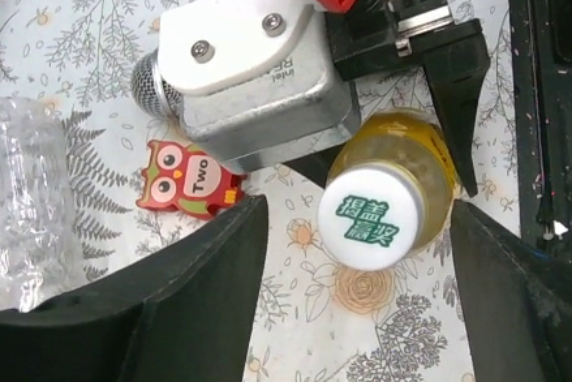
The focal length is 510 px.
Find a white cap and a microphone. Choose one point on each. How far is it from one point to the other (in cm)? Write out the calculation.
White cap: pixel (371, 209), depth ≈ 14.3 cm
Microphone: pixel (160, 102), depth ≈ 34.5 cm
Gap in the image plane ≈ 14.8 cm
Depth gap = 34.5 − 14.3 = 20.2 cm
Distance = √(gap in the image plane² + depth gap²) = √(14.8² + 20.2²) = 25.0 cm
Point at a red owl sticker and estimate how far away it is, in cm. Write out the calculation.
Location: (186, 183)
Edge pixels: (142, 172), (240, 189)
Apparent size = √((240 − 142)² + (189 − 172)²) = 99 px
Physical size ≈ 7.0 cm
Distance = focal length × physical size ÷ apparent size = 510 × 7.0 ÷ 99 = 36.1 cm
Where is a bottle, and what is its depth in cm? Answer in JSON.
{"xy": [390, 191], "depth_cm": 14.3}
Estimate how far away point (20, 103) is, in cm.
33.9
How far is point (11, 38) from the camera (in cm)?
40.8
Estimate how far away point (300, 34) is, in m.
0.125
